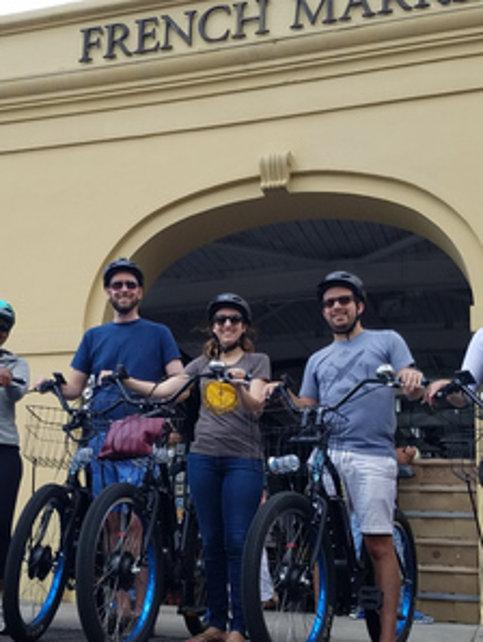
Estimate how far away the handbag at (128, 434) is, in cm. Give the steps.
Endpoints: (106, 433), (166, 433)
Physical size ≈ 25.4 cm
Apparent size = 166 - 106 = 60 px
Focal length ≈ 900 px
Distance from the camera = focal length × physical size / apparent size = 900 × 25.4 / 60 = 381.0 cm
